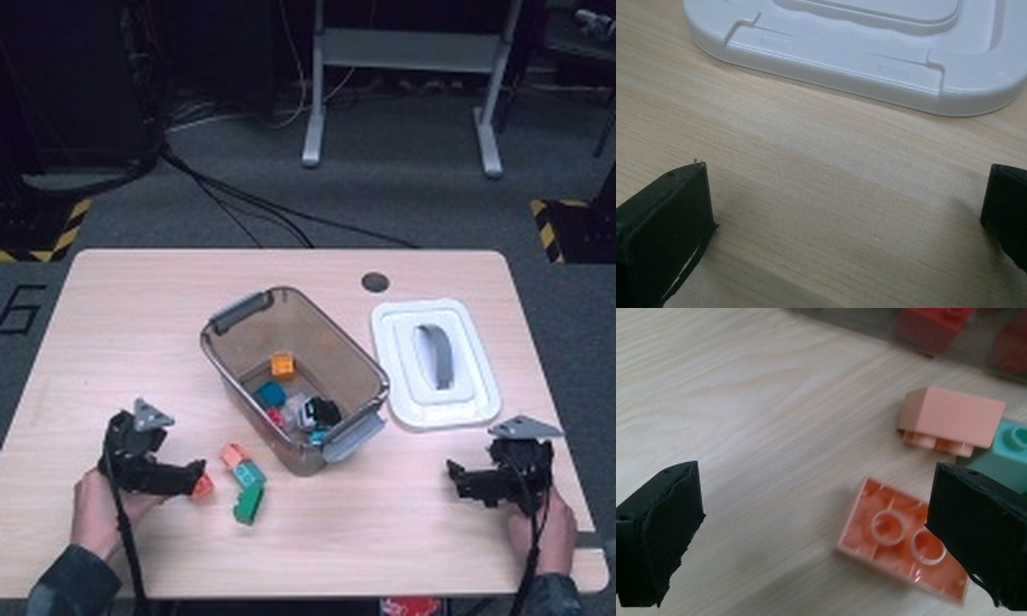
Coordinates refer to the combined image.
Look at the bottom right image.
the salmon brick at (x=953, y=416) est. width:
0.025 meters
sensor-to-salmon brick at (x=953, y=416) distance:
0.115 meters
